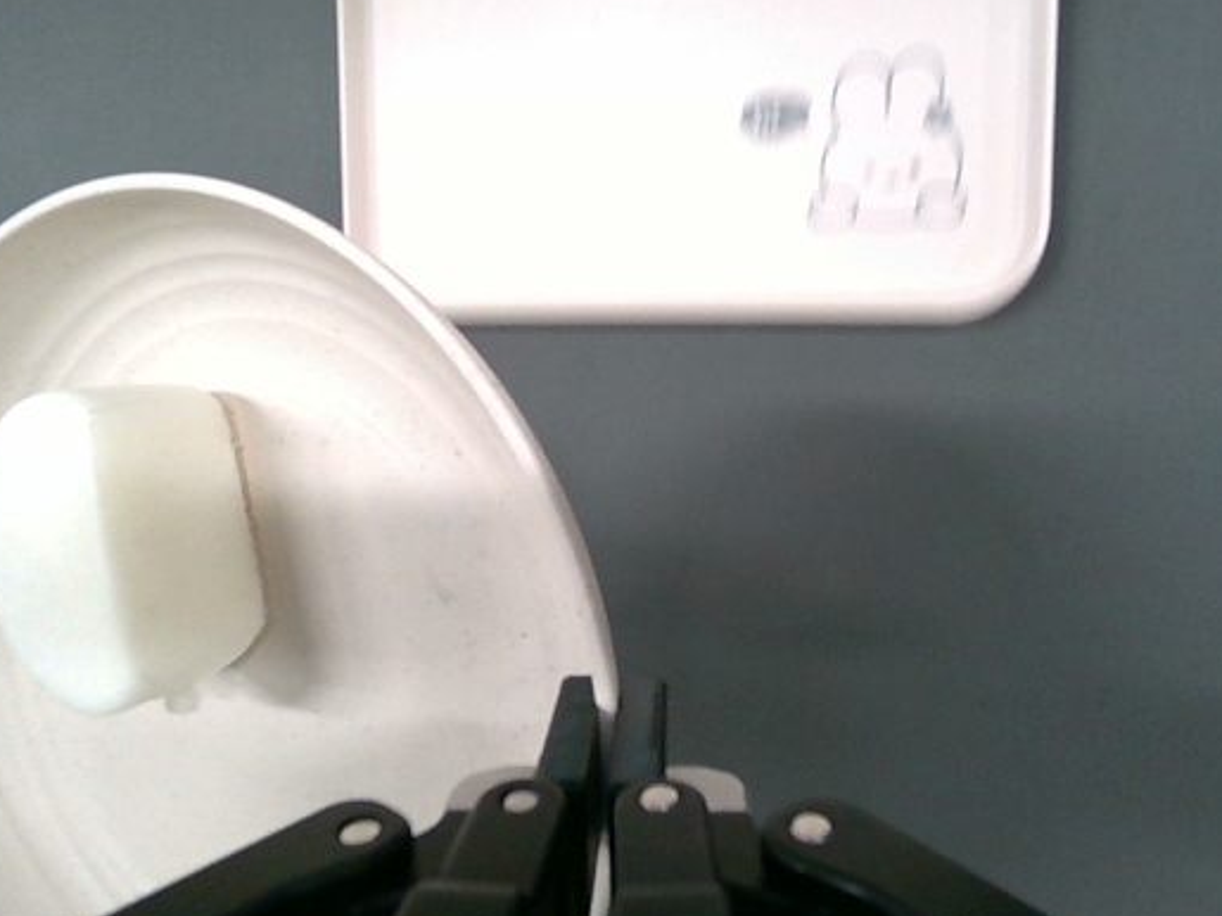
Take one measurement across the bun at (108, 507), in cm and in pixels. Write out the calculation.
Real size ~ 5.5 cm
Edges: (86, 391), (146, 703)
Apparent size = sqrt((146 - 86)**2 + (703 - 391)**2) = 318 px
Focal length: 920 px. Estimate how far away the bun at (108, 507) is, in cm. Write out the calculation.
Distance = focal length * real size / apparent size = 920 * 5.5 / 318 = 15.9 cm
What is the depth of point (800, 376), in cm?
36.8
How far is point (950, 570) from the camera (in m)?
0.36
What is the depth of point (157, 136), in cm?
46.6
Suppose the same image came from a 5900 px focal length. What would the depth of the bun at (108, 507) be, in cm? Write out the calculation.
Distance = focal length * real size / apparent size = 5900 * 5.5 / 318 = 102.0 cm
